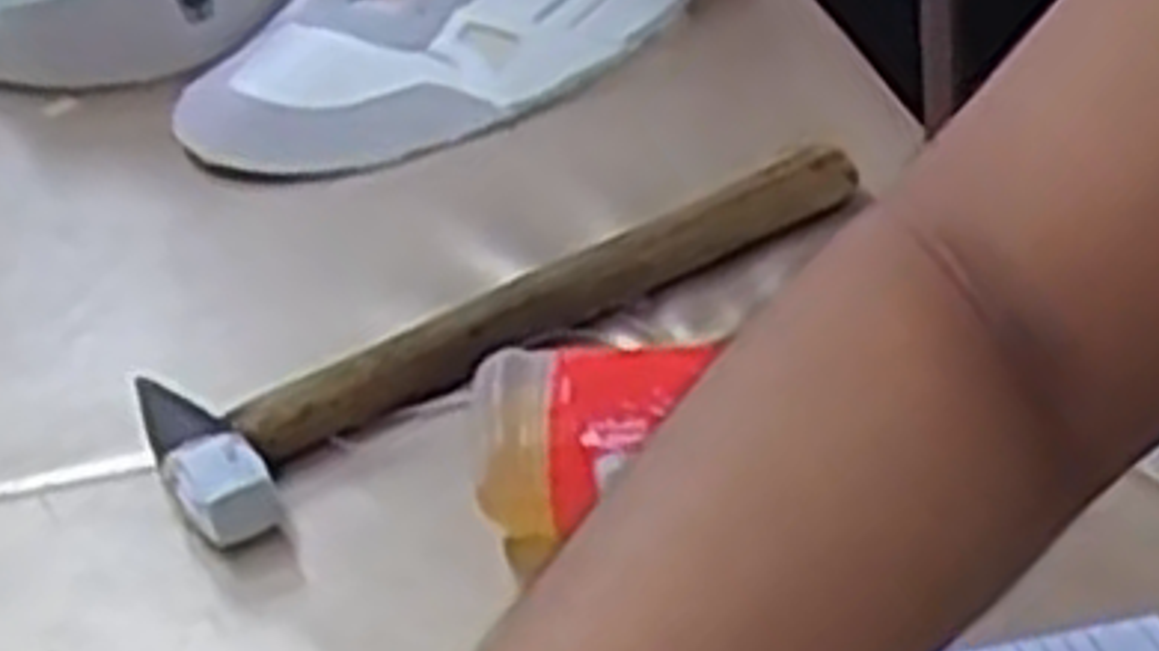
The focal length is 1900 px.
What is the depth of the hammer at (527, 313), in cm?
61.2
